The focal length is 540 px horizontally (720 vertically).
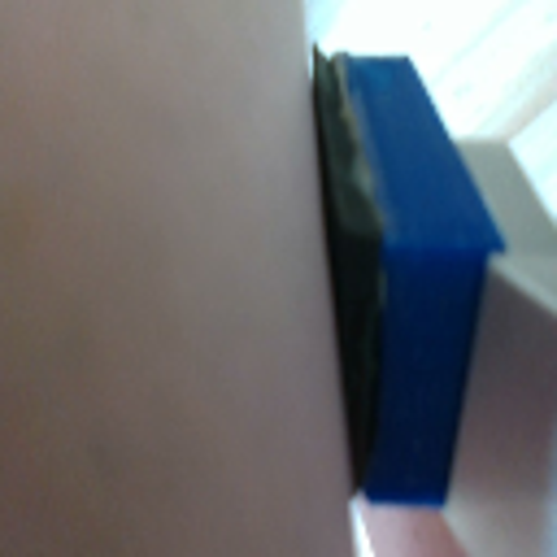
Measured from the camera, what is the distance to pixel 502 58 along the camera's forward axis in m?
0.395

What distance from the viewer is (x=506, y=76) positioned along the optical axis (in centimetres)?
40.0

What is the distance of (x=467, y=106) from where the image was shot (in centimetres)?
40.6

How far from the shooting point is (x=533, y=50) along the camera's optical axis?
1.295ft

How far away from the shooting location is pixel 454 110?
0.407 meters

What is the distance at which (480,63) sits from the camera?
1.293 ft

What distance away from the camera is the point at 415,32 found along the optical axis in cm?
38.1

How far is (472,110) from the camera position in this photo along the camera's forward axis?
408mm

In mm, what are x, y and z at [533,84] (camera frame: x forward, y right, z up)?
(405, 189, 108)

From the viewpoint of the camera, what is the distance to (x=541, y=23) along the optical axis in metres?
0.388
